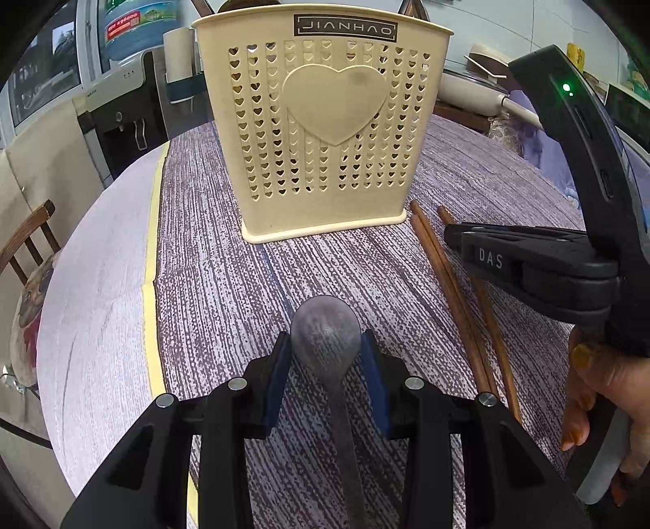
Prompt: What's the range from the camera to the striped worktop located at column 252, row 293, in centimeters?
Response: 14.8 cm

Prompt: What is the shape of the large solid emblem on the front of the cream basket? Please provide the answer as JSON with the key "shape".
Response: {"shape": "heart"}

Prompt: Is it the case that the spot at pixel column 159, row 180 lies farther from the camera than the grey metal spoon located at column 327, row 332?
Response: yes

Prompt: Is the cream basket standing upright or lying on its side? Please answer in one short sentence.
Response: The cream basket is standing upright.

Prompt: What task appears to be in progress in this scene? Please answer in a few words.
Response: Picking up a spoon

Prompt: Estimate, in the real 3D scene, the distance from the striped worktop located at column 252, row 293 to the spot at pixel column 442, row 174. Report lengths in centimeters.
Response: 24.6 cm

